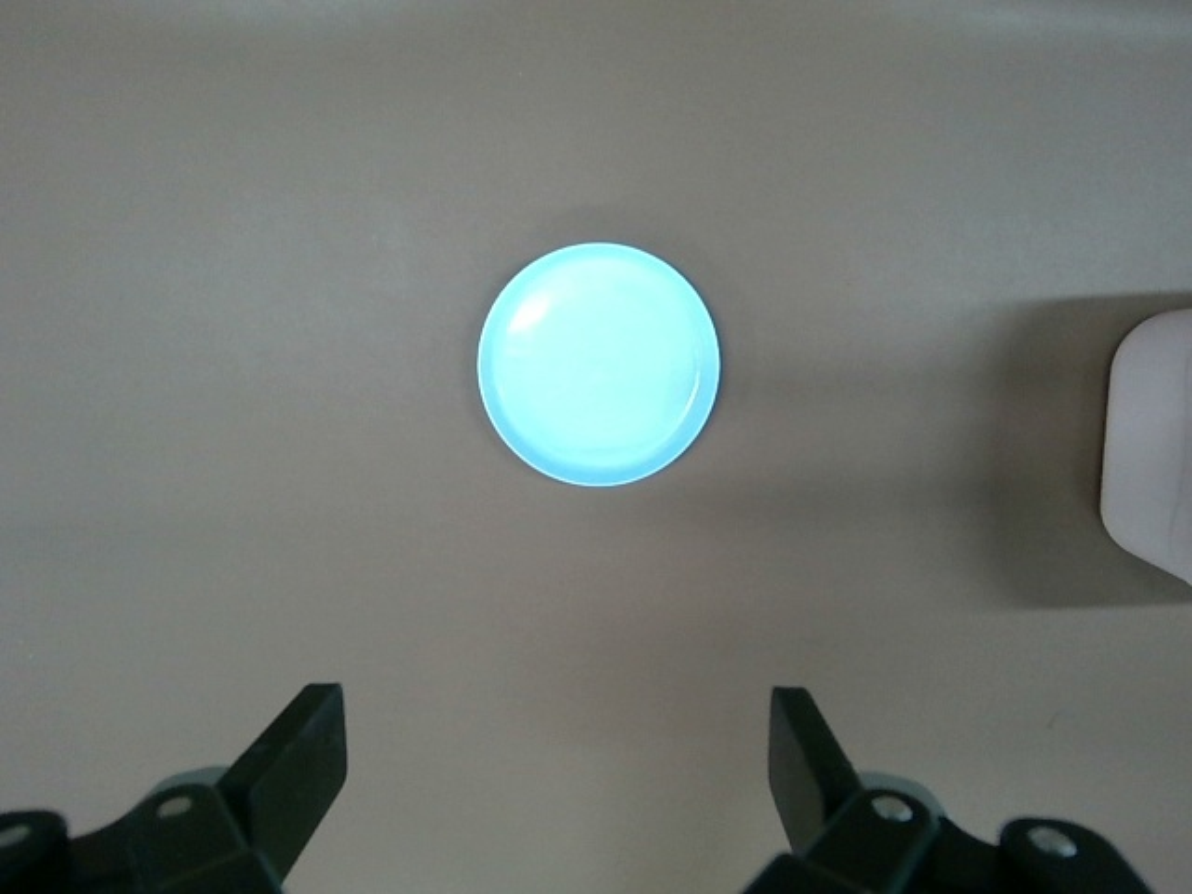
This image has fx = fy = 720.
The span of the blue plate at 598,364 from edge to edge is 0.187 meters.
